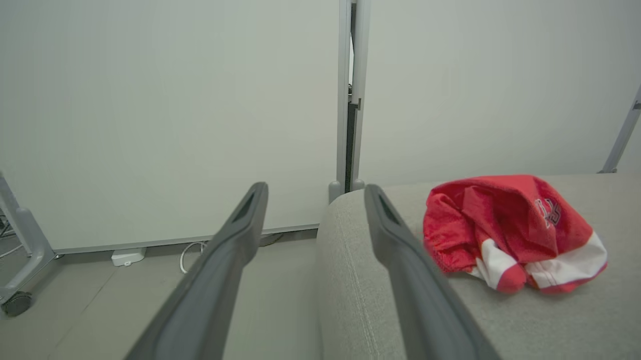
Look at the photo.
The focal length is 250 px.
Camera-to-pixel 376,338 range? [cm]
approximately 24.9cm
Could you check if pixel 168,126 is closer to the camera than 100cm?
yes
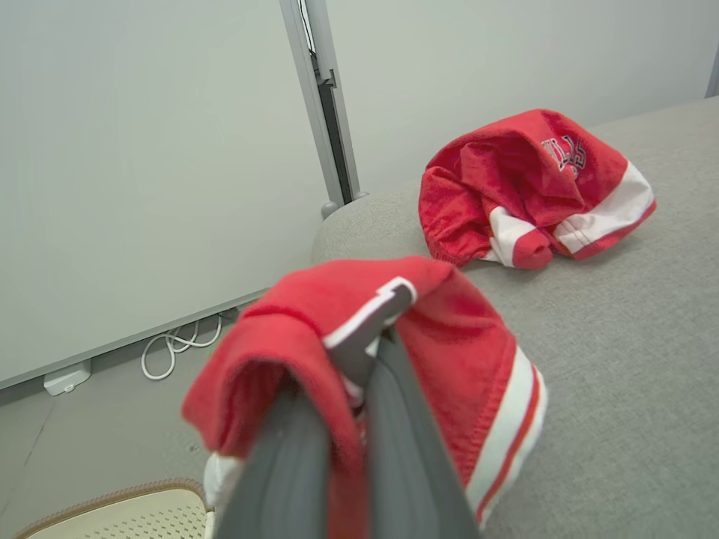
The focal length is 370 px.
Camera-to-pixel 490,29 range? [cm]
approximately 72.9cm
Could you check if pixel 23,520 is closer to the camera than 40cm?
no
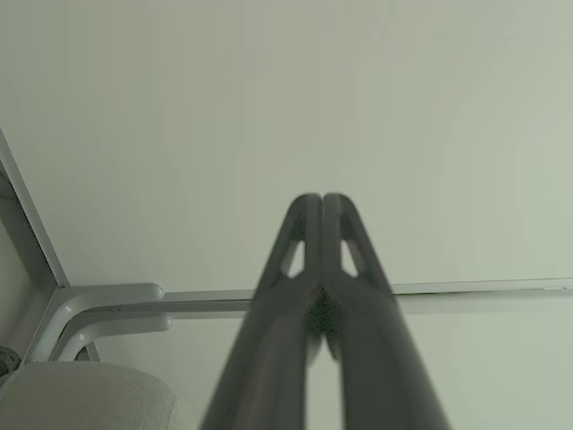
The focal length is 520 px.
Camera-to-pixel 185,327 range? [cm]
approximately 101.8cm
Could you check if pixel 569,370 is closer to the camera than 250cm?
yes
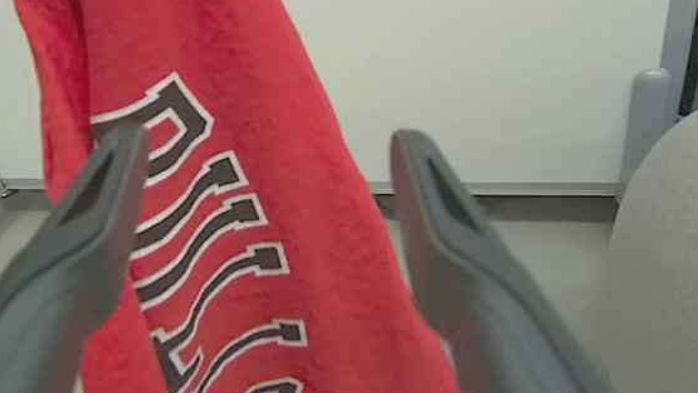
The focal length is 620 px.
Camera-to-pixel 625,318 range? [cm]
approximately 49.7cm
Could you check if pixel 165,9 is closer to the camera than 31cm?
yes
